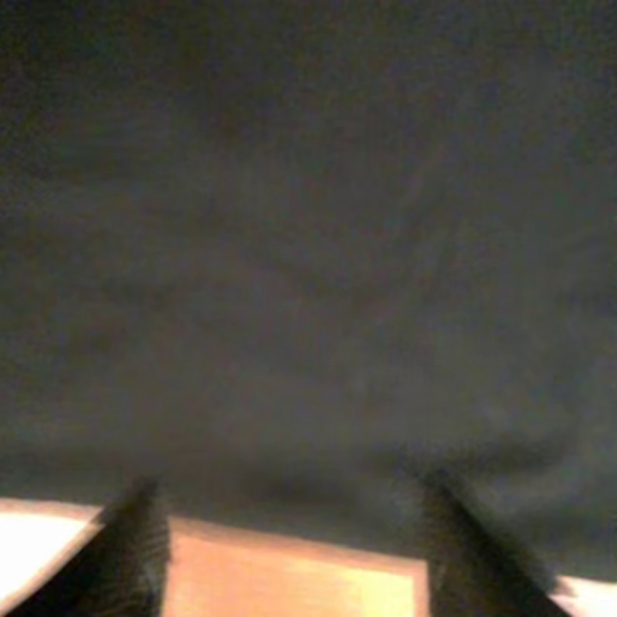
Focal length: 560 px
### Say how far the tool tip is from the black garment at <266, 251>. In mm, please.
90 millimetres

